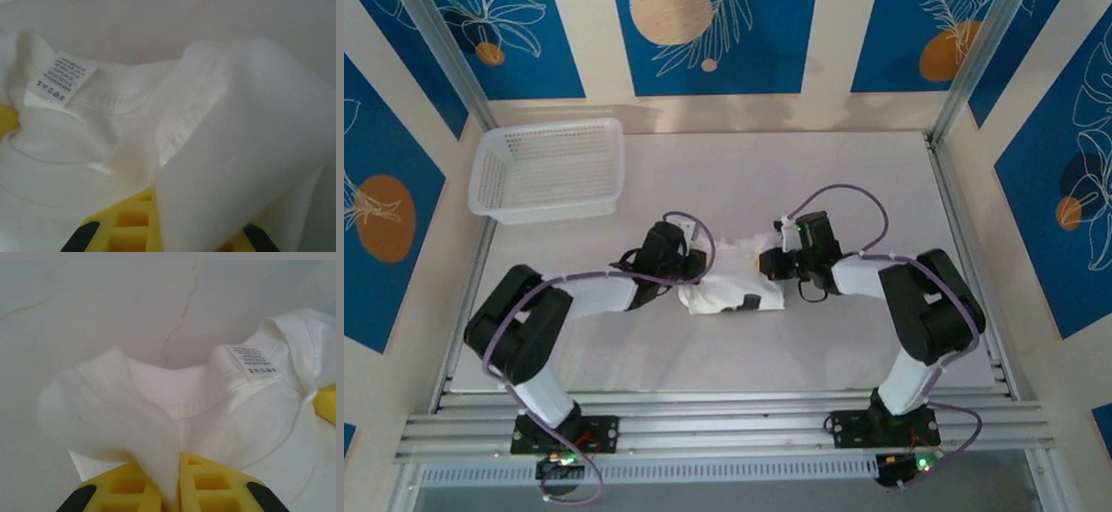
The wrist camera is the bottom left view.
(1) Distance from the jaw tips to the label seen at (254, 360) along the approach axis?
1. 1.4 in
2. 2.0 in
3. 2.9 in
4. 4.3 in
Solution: 2. 2.0 in
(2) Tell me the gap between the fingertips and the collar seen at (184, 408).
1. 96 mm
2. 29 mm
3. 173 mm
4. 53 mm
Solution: 4. 53 mm
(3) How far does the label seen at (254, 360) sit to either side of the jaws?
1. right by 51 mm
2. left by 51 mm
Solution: 1. right by 51 mm
